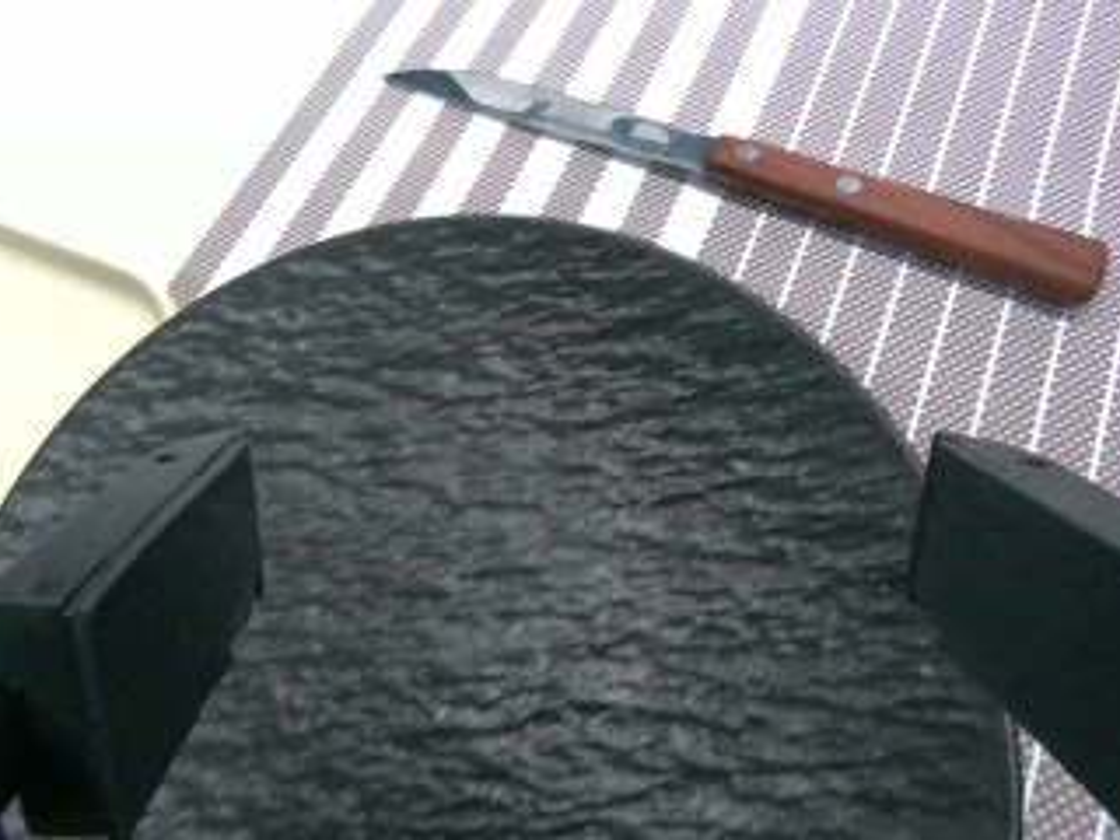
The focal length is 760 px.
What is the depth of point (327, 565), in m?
0.167
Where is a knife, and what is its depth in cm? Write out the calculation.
Position in the image: (789, 166)
Endpoints: (395, 74), (1100, 280)
Apparent size = sqrt((1100 - 395)^2 + (280 - 74)^2) = 734 px
True size ≈ 20.5 cm
Depth = focal length * true size / apparent size = 760 * 20.5 / 734 = 21.2 cm
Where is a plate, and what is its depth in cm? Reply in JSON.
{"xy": [544, 526], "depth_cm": 16.6}
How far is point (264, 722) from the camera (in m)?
0.155
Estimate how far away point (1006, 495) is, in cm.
7.9
